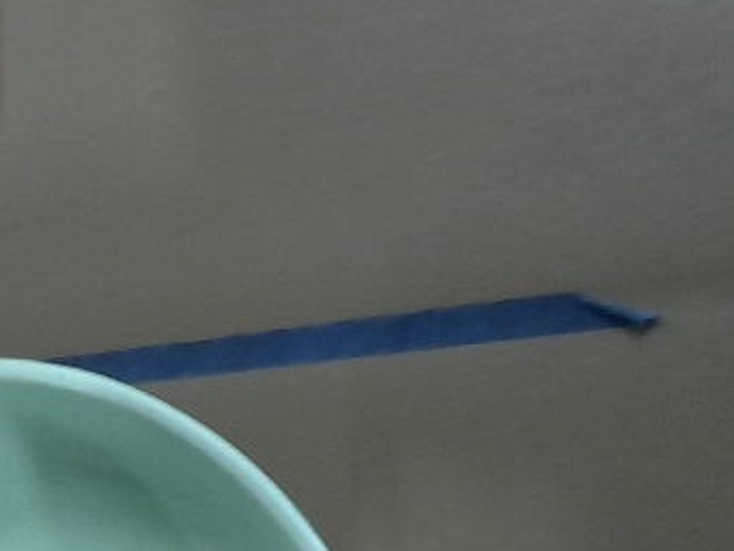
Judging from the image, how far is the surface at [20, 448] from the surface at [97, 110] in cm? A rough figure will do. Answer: My estimate is 12 cm.
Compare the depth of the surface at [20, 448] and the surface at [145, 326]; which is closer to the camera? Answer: The surface at [20, 448], by the look of it.
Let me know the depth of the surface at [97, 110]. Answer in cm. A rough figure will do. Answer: Close to 28 cm.
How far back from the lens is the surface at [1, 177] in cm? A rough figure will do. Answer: That's 29 cm.
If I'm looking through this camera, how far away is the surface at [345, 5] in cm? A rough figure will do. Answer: The depth is 26 cm.
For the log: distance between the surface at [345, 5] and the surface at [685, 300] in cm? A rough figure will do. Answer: It's about 11 cm.
